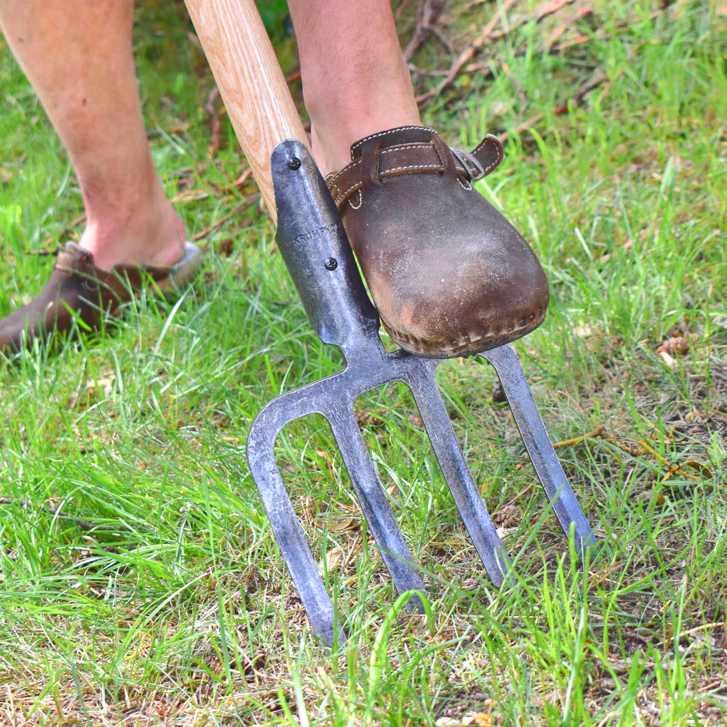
Edge to edge, the metal fork head spans 18.3 cm.
Straight-line distance, the brown leather sandal at pixel (437, 244) to the metal fork head at pixel (367, 373): 9.6 cm.
In reality, the brown leather sandal at pixel (437, 244) is 9.6 cm wide.
The breadth of the fork tine at pixel (288, 517) is about 1.7 cm.
Measured from the camera, the metal fork head is 76.3 cm away.
